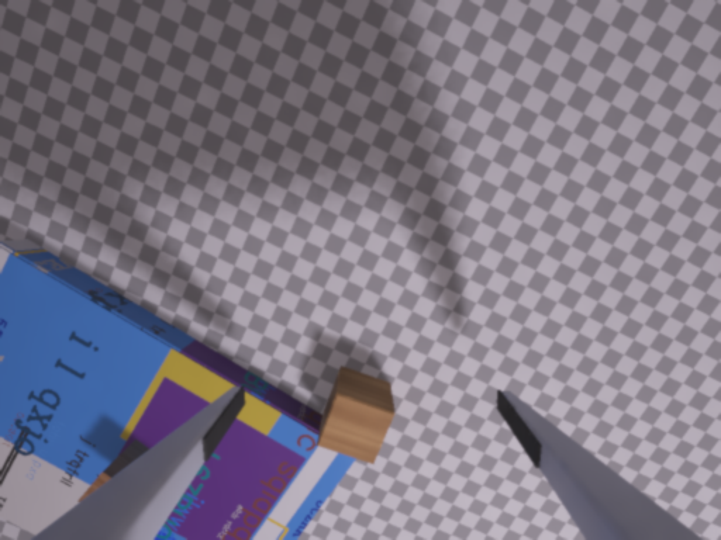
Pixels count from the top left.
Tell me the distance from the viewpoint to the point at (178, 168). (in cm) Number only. 14.9
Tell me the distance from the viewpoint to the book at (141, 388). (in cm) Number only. 15.1
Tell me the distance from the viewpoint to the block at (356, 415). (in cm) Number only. 13.8
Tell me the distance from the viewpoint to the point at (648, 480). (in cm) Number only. 17.2
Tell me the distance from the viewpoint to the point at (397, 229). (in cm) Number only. 15.2
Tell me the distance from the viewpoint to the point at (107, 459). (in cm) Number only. 15.8
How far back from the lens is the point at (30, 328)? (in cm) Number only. 14.7
